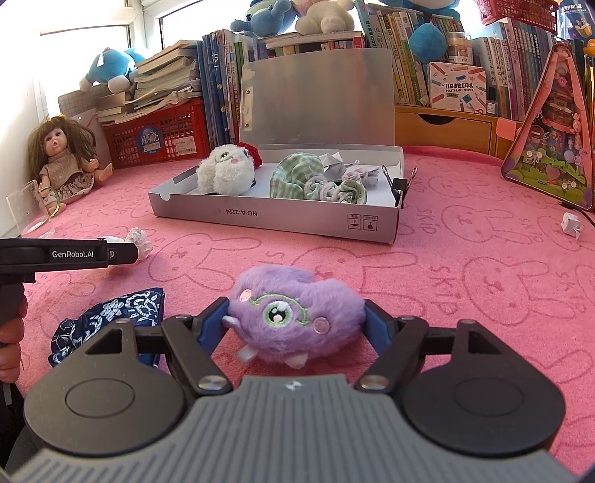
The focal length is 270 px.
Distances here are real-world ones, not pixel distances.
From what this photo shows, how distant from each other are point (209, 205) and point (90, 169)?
1.604ft

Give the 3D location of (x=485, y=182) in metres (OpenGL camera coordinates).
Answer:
(0.297, 0.083, -0.350)

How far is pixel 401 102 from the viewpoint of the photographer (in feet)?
1.688

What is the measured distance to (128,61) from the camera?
556 mm

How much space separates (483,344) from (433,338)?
1.9 cm

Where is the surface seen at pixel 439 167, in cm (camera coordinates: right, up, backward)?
(24.9, 11.8, -41.8)

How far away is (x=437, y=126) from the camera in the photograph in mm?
458

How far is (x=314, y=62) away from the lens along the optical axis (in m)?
0.480

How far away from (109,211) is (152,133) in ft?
1.120

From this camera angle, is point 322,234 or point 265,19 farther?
point 265,19

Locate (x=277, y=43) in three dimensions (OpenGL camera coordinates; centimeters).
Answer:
(-3.5, 41.4, -48.9)

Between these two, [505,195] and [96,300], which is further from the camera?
[505,195]

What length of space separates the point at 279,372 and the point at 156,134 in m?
0.701

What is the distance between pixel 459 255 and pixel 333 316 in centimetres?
15.9

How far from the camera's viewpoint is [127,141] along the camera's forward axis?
672mm

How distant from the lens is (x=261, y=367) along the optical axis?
14.5 centimetres

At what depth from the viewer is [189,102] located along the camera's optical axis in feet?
1.820

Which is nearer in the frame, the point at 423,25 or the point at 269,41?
the point at 423,25

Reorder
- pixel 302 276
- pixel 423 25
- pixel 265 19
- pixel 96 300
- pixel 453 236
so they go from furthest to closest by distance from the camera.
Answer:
pixel 265 19, pixel 423 25, pixel 453 236, pixel 96 300, pixel 302 276

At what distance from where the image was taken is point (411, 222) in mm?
272

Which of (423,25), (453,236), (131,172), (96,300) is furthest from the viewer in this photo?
(131,172)

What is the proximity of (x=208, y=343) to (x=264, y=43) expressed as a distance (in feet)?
2.008

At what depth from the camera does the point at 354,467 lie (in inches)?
1.29
